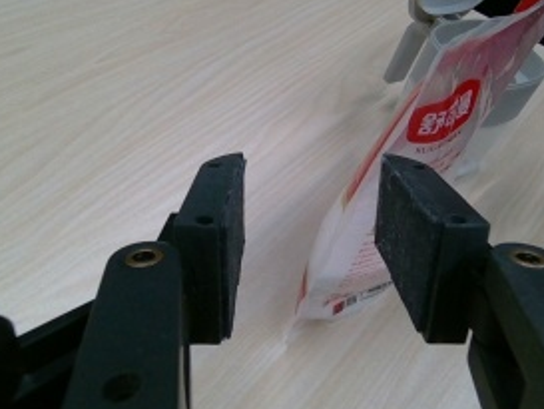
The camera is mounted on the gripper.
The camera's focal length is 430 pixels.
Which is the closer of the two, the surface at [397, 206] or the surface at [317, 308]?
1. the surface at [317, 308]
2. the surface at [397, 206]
2.
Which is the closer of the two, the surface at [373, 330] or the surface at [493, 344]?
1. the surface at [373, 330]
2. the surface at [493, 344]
2.
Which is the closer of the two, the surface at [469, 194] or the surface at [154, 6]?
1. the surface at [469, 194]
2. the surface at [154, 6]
1.
